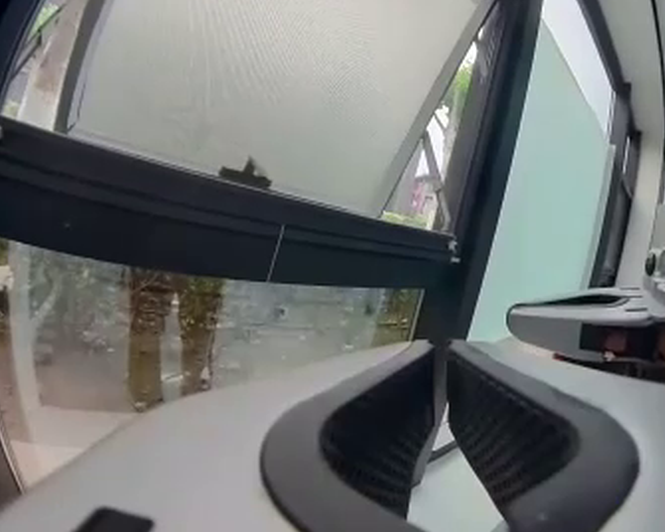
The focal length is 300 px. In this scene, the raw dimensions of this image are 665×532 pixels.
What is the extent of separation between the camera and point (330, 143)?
2.419 ft

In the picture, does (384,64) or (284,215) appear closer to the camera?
(284,215)

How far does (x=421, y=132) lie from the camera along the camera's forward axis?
2.518 ft

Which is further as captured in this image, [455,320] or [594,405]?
[455,320]

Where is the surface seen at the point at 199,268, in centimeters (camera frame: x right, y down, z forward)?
(-17.9, 0.8, 42.1)

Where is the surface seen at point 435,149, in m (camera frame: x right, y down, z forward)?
(0.273, -0.318, 0.747)

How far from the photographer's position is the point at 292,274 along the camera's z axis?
0.490 metres

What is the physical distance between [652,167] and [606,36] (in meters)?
1.759

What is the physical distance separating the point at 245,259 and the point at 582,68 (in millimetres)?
1906

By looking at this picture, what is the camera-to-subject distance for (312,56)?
59.2cm

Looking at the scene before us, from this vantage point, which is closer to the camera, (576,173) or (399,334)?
(399,334)

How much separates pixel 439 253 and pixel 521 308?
464 mm

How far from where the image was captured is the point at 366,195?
0.869 meters

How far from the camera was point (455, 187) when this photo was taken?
2.211 feet

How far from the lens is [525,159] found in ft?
2.857

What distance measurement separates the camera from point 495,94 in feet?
1.895

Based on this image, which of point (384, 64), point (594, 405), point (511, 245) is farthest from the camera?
point (511, 245)

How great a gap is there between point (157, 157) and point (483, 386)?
2.366ft

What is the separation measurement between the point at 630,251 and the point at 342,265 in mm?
3153

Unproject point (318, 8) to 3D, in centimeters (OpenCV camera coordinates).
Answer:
(-7.1, -54.4, 52.3)

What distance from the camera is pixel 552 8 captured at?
744 millimetres

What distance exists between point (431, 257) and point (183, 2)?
72.4cm

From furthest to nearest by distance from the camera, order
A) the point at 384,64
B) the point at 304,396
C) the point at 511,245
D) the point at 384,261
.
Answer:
the point at 511,245 → the point at 384,64 → the point at 384,261 → the point at 304,396
